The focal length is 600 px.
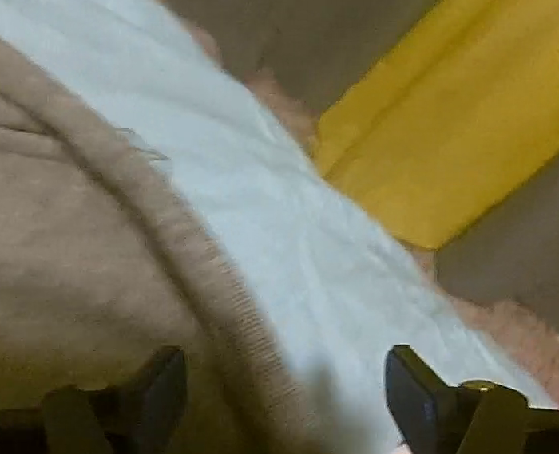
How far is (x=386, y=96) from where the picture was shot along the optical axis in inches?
33.98

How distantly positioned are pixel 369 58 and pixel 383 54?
0.023 m

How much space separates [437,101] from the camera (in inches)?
32.58

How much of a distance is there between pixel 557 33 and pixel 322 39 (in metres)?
0.340

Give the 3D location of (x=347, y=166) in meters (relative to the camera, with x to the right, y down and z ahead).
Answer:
(0.108, -0.096, 0.947)

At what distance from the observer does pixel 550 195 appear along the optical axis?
0.824 metres

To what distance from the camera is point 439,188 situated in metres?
0.917

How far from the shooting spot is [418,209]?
0.958 meters

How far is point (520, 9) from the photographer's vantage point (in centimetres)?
71.1

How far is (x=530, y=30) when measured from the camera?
2.356 ft

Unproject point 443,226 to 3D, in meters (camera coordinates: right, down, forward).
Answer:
(0.270, -0.001, 0.964)

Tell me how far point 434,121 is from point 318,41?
0.208 metres

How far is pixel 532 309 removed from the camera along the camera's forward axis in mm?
1021

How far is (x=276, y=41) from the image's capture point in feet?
2.888

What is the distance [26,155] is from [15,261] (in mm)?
30

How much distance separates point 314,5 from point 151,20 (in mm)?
623

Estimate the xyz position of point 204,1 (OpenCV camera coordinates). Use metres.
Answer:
(-0.117, -0.347, 0.874)

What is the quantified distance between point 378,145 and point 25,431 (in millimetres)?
853
